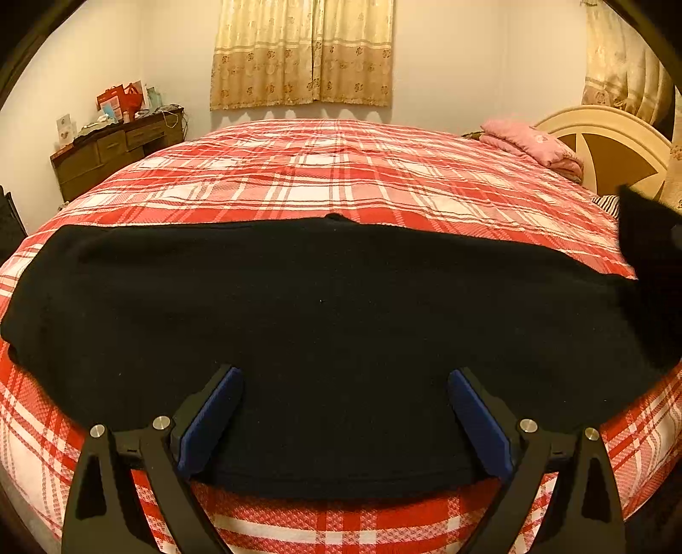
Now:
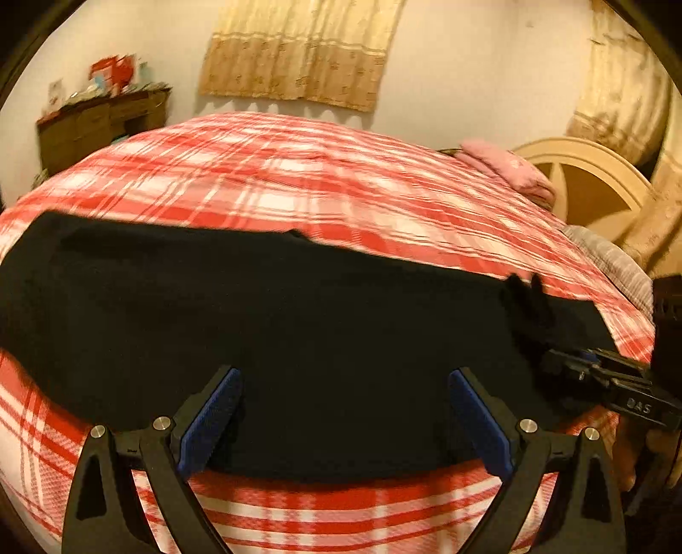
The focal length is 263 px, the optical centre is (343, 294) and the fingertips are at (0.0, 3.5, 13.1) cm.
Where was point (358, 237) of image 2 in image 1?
[401, 218]
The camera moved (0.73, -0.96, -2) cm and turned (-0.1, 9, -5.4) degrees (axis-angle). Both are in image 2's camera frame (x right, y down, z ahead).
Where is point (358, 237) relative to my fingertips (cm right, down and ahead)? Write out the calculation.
Match in image 1: (401, 218)
Lens distortion: too large to triangulate
Depth ≈ 25.3 cm
Right of the camera = (x - centre x) × depth / focal length = (358 - 343) × 25.3 / 263 = 1.4 cm
Down from the camera = (y - centre y) × depth / focal length = (237 - 294) × 25.3 / 263 = -5.5 cm
From the fingertips = (right, down, depth) - fingertips = (1.4, -5.5, 25.3) - (0.0, 3.5, 13.1) = (1.4, -9.0, 12.2) cm
If I closed now, would that point be between the fingertips? no
